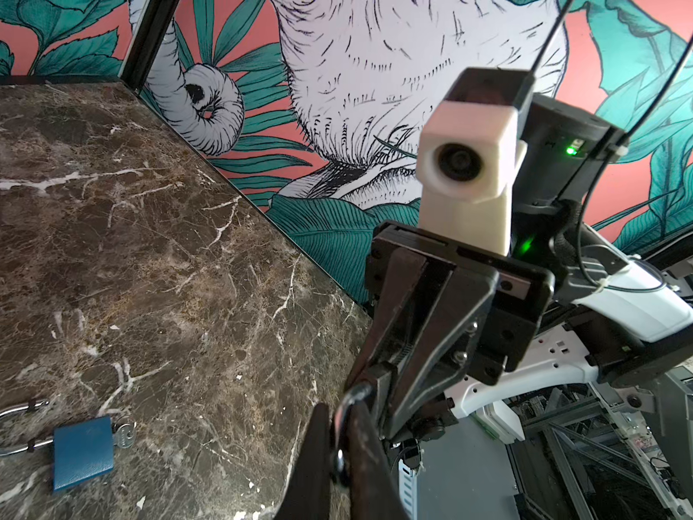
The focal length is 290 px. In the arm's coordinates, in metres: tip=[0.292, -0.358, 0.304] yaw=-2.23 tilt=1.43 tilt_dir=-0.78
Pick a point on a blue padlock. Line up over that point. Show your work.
Blue padlock: at (82, 443)
Where the gripper would land: (335, 419)
Offset right in the picture ≈ -0.052 m
Offset up in the picture ≈ 0.064 m (measured in the arm's xy plane; from this camera angle, the point appears below the landing spot)
Picture right, in the arm's axes = (cos(yaw), sin(yaw)) = (cos(-2.23), sin(-2.23)) = (-0.612, -0.790)
Picture up, in the arm's axes = (-sin(yaw), cos(yaw)) = (0.790, -0.612)
Move = offset right × picture right + offset up × picture up = -0.052 × (-0.612, -0.790) + 0.064 × (0.790, -0.612) = (0.082, 0.002) m
Target = tip + move = (0.292, -0.358) + (0.082, 0.002) = (0.374, -0.356) m
Length of the move = √(0.082² + 0.002²) = 0.082 m
Lined up to begin with (within 0.02 m)? 0.082 ≥ 0.02, so no
